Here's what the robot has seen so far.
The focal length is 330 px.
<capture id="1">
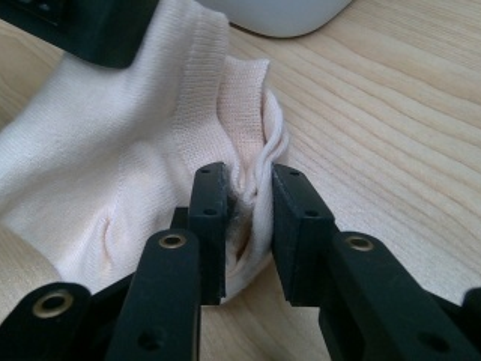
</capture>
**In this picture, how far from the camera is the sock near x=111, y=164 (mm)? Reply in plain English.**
The depth of the sock near x=111, y=164 is 91 mm.

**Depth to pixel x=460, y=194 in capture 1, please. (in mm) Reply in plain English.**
By my estimate, pixel x=460, y=194 in capture 1 is 119 mm from the camera.

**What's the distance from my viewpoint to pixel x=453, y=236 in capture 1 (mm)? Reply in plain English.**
By my estimate, pixel x=453, y=236 in capture 1 is 111 mm from the camera.

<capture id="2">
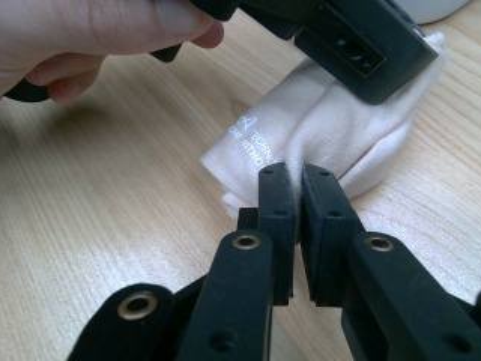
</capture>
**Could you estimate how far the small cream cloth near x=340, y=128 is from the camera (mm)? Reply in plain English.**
The depth at the small cream cloth near x=340, y=128 is 90 mm.

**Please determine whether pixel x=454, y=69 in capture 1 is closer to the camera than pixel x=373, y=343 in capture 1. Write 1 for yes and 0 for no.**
0

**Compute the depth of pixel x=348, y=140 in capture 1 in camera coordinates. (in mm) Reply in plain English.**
Pixel x=348, y=140 in capture 1 is at a depth of 133 mm.

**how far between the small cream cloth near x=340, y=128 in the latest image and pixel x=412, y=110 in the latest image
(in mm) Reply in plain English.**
The distance from the small cream cloth near x=340, y=128 in the latest image to pixel x=412, y=110 in the latest image is 34 mm.

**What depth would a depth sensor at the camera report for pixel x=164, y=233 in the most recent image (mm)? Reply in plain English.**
Seen from the camera, pixel x=164, y=233 in the most recent image lies at a depth of 127 mm.

